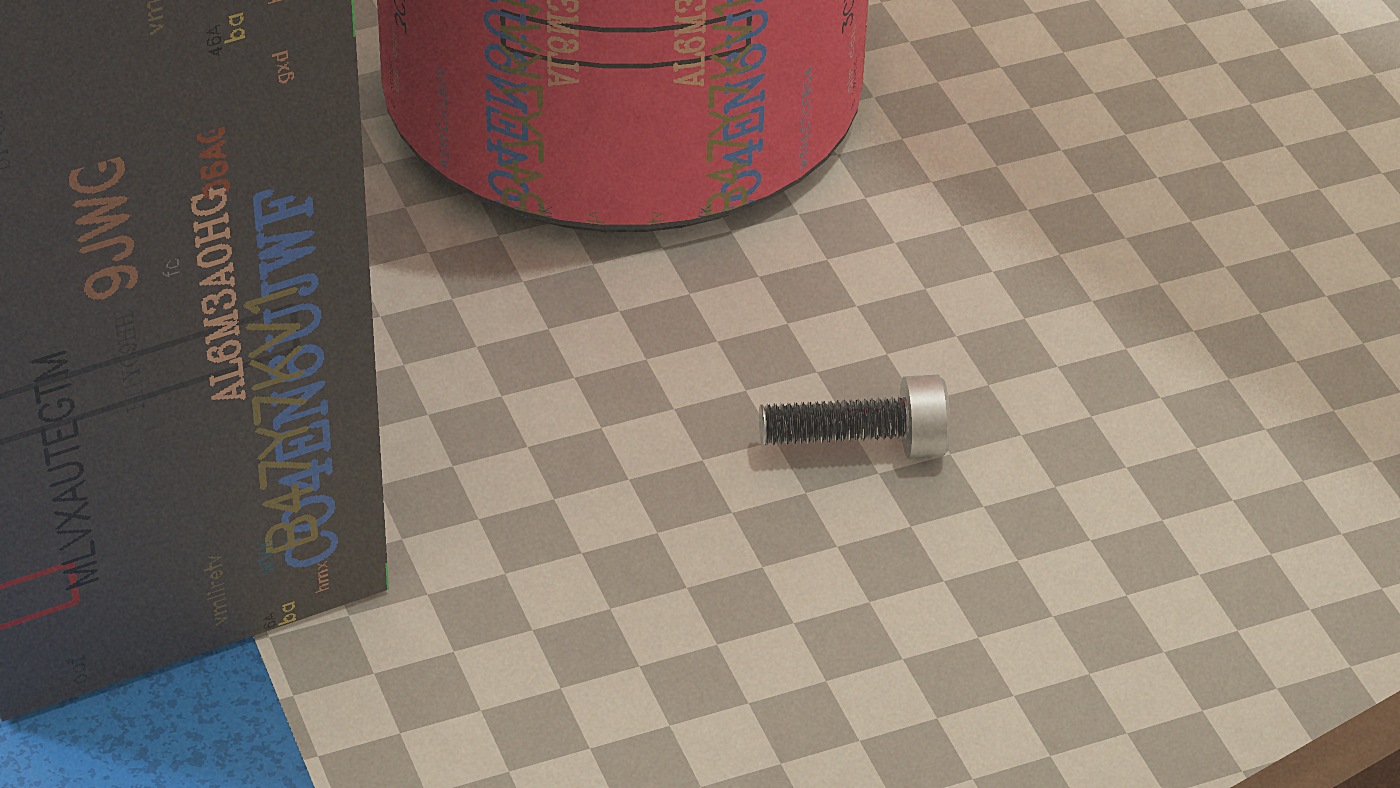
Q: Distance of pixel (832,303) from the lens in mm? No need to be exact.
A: 505mm
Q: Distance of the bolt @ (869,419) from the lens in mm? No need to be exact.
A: 477mm
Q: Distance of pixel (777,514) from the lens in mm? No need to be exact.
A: 473mm
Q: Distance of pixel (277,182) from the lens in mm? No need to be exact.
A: 406mm
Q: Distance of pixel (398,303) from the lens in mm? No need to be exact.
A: 503mm
